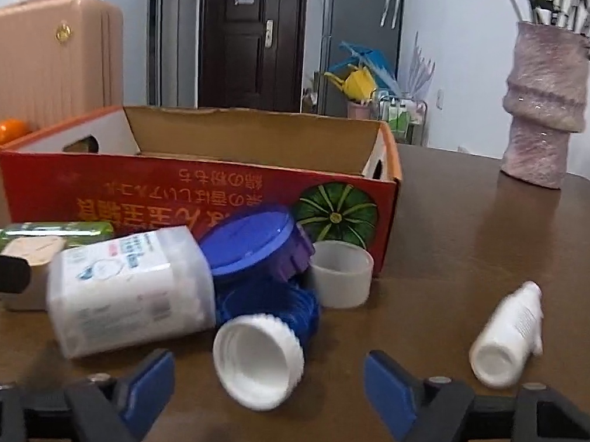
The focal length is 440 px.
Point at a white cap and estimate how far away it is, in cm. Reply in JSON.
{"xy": [257, 354], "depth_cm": 18.7}
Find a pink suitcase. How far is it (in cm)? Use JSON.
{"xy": [43, 62], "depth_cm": 56.0}
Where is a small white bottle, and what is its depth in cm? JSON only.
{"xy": [510, 336], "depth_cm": 19.6}
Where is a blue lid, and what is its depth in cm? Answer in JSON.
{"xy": [247, 238], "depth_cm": 25.0}
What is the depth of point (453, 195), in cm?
47.1
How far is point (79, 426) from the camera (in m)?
0.07
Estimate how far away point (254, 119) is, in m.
0.49
